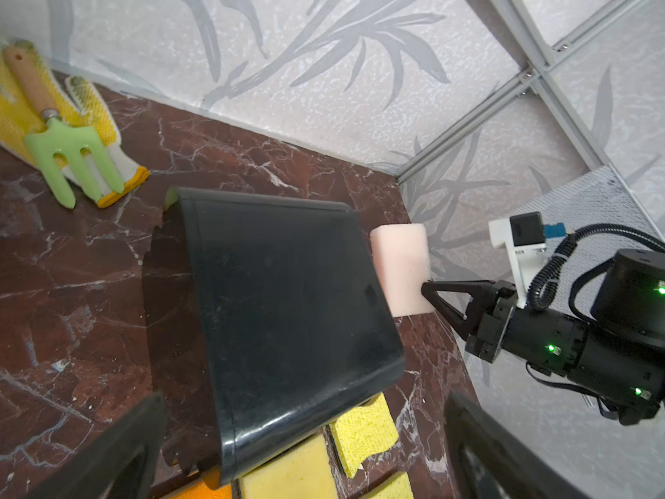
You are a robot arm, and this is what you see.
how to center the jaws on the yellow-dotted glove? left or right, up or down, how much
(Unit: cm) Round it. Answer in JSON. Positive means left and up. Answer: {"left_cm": 33, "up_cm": 7}
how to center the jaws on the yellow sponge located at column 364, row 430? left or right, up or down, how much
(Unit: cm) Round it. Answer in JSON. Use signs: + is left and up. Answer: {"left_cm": -9, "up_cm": -31}
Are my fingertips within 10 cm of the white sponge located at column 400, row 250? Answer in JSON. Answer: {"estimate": false}
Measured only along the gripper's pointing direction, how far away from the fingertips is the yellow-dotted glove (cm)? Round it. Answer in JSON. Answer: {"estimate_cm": 28}
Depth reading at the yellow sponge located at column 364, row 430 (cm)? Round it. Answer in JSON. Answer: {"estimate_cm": 40}
